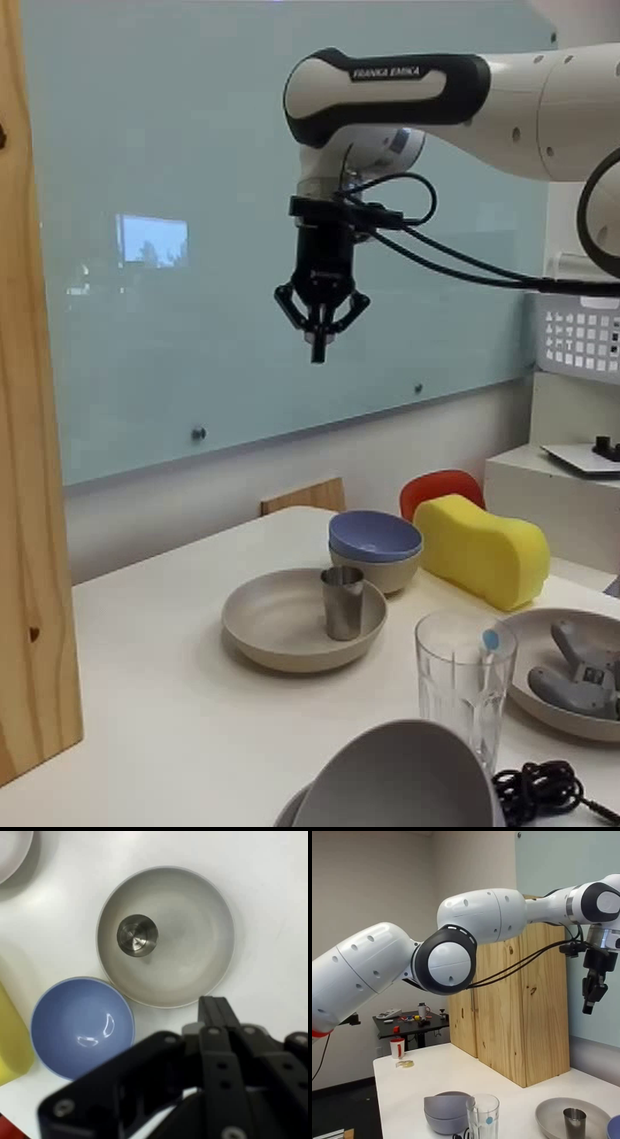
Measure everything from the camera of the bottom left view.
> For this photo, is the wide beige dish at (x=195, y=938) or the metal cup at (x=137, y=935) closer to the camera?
metal cup
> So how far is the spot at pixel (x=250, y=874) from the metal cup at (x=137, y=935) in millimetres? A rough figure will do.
240
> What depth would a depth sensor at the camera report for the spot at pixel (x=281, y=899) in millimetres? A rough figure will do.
545
